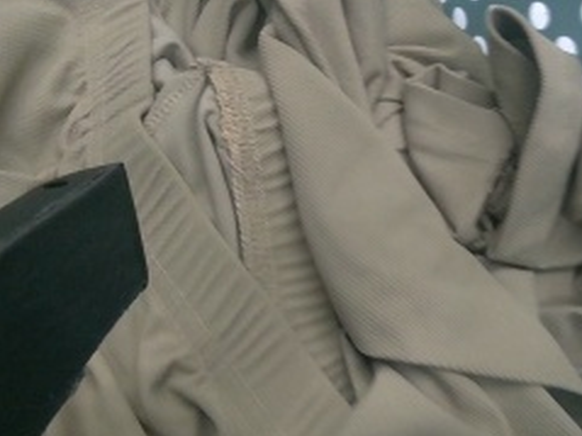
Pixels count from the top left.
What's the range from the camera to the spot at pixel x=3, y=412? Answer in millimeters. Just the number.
66

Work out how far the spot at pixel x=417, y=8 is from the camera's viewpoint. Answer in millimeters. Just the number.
186

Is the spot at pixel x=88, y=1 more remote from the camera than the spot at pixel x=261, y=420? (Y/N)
Y

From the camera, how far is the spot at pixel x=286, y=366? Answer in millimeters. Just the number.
138

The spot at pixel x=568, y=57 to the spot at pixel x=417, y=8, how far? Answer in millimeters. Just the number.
61

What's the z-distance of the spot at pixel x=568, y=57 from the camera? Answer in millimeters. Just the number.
145

